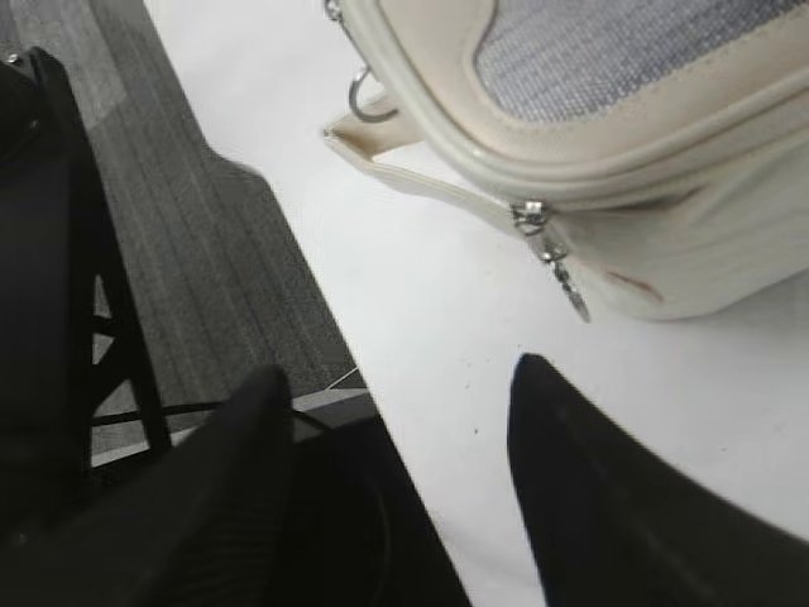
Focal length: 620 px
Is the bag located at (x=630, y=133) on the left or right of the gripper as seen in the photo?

right

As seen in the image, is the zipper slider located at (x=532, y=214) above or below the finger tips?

above

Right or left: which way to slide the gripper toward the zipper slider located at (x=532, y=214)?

right

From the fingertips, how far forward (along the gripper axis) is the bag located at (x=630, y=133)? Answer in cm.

approximately 1.8 cm

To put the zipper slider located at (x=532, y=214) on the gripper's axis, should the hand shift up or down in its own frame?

up

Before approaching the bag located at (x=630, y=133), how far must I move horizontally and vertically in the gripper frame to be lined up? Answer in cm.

4.4 cm to the right, 5.0 cm up

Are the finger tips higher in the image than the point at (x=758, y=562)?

yes

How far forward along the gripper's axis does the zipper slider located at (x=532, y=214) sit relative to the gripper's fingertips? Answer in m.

approximately 0.028 m

